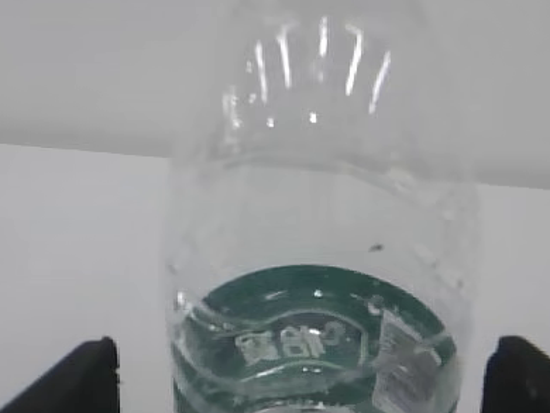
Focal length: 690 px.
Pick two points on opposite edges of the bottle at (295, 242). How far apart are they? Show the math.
Real size ≈ 14.4 cm
Edge pixels: (167, 242), (475, 242)
Apparent size = 475 − 167 = 308 px
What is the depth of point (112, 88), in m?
0.39
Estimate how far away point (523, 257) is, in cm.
31.5
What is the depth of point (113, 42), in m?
0.38
